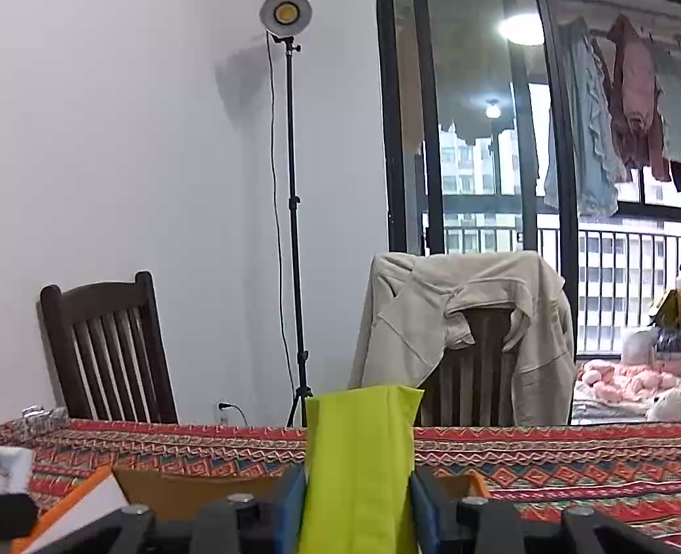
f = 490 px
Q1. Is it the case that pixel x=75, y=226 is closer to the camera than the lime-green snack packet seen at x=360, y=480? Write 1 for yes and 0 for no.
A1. 0

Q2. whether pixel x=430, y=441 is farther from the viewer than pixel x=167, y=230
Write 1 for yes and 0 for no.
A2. 0

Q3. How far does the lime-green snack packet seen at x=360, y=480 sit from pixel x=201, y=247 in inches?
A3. 60.9 in

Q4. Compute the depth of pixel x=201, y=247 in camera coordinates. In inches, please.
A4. 62.4 in

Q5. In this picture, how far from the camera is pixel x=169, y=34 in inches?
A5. 54.1 in

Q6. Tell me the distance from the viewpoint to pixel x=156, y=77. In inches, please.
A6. 51.7 in

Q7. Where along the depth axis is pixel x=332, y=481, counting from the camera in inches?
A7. 4.7 in

